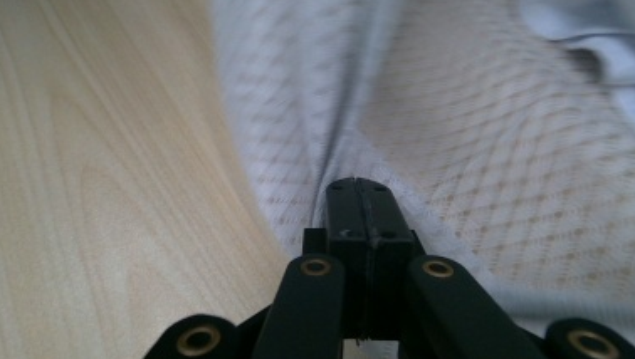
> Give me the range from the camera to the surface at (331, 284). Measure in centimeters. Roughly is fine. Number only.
7
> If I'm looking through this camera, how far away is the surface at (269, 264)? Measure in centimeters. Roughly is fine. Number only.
11
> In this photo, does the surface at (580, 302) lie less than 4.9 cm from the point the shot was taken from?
no
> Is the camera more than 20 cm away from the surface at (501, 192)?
no
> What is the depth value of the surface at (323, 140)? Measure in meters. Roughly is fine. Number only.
0.11
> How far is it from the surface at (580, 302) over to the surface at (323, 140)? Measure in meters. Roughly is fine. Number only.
0.08
